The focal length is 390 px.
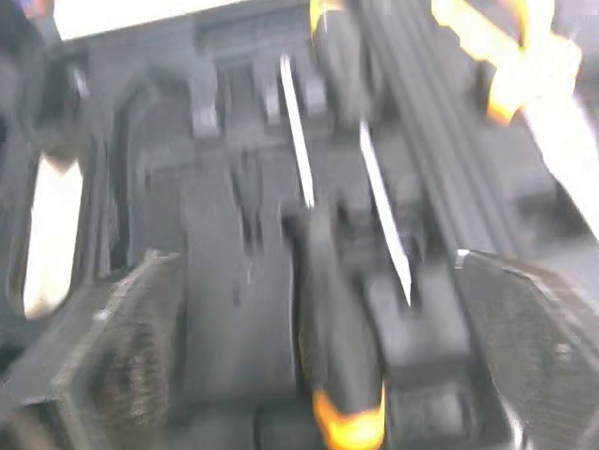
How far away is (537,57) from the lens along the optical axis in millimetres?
172

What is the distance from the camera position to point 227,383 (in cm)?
13.6

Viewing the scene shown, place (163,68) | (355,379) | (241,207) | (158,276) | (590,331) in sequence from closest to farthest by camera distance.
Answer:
(590,331) → (158,276) → (355,379) → (241,207) → (163,68)

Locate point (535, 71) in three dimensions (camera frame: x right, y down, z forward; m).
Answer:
(0.103, -0.067, 0.168)

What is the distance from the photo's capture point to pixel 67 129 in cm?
19.8

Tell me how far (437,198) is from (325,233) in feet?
0.147

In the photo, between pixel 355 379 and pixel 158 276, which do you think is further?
pixel 355 379

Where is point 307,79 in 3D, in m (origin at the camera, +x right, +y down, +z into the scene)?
(0.004, -0.073, 0.194)

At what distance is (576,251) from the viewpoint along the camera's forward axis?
137 millimetres

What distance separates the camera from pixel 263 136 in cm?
18.6

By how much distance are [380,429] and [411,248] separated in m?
0.065

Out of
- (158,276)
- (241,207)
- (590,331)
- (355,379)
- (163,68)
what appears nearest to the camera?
(590,331)

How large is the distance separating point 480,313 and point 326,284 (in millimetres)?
60

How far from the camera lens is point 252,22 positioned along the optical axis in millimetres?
211

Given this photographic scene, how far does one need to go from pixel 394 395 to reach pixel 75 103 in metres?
0.213

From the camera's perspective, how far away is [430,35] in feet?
0.614

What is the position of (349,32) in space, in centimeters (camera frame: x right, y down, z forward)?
(2.5, -9.8, 19.6)

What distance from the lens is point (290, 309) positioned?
0.475 feet

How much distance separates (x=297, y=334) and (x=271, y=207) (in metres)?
0.054

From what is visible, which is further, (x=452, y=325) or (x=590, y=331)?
(x=452, y=325)

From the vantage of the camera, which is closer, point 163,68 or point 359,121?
point 359,121

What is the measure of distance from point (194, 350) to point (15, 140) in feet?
0.462

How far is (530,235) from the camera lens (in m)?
0.141
